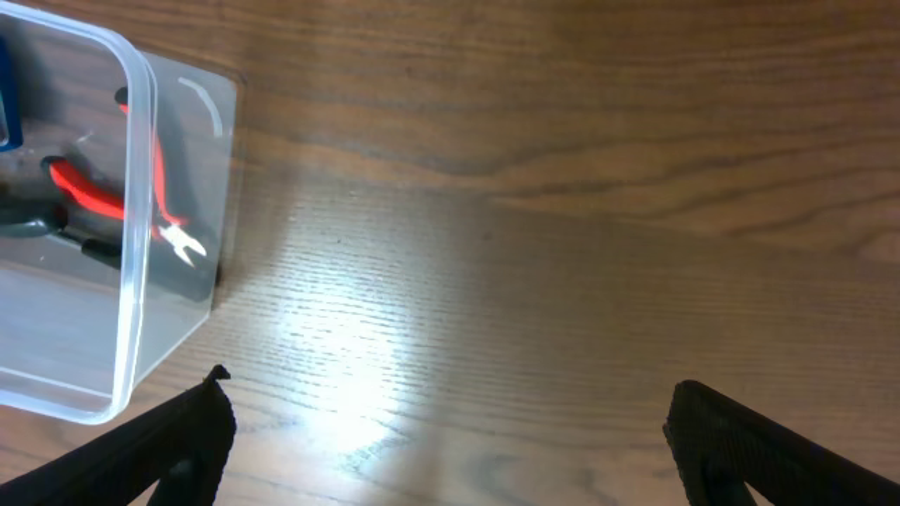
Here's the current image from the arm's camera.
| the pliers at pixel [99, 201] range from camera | 284 mm. |
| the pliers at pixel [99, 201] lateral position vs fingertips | Left by 220 mm. |
